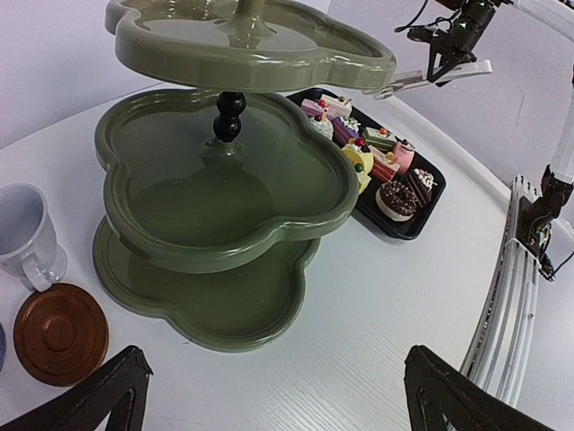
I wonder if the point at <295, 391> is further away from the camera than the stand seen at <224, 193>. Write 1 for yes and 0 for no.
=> 1
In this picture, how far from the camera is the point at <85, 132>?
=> 418mm, roughly.
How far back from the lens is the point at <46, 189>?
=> The depth is 337mm.
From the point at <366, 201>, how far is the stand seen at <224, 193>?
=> Looks like 294mm.
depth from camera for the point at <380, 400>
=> 280mm or so.
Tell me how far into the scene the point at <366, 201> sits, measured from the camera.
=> Around 467mm.
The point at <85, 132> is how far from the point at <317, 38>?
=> Close to 408mm.
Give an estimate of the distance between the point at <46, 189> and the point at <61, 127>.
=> approx 142mm
